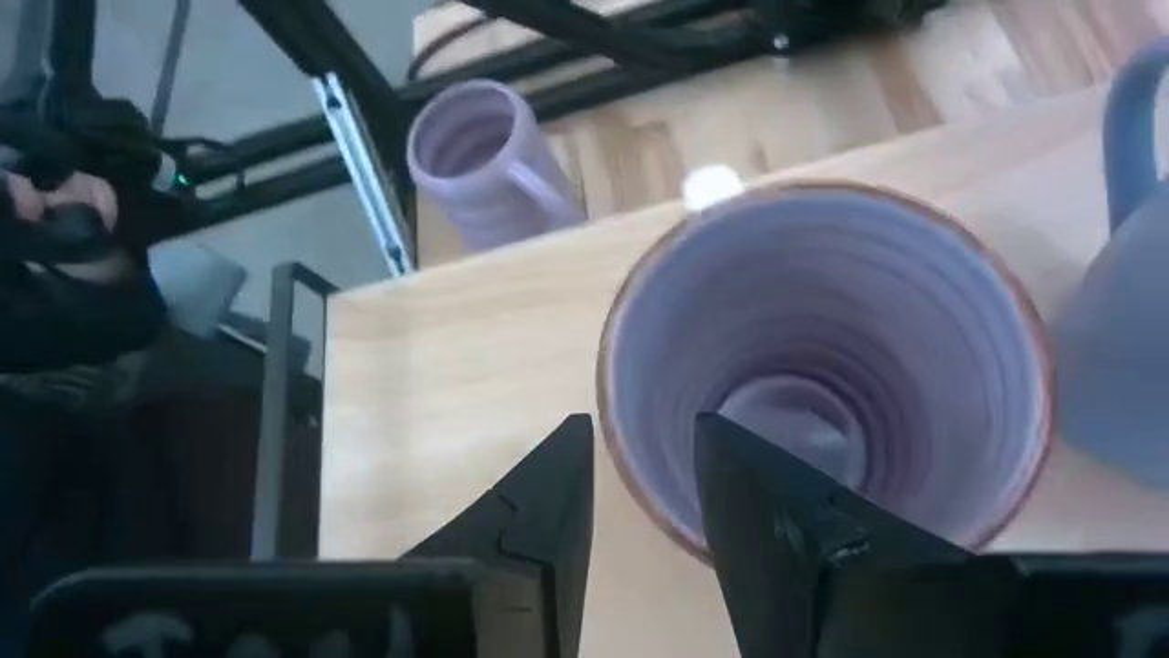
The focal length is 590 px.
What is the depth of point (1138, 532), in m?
0.176
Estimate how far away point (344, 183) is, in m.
0.509
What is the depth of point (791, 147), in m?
0.419
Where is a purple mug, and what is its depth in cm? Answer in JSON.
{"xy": [497, 180], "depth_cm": 35.1}
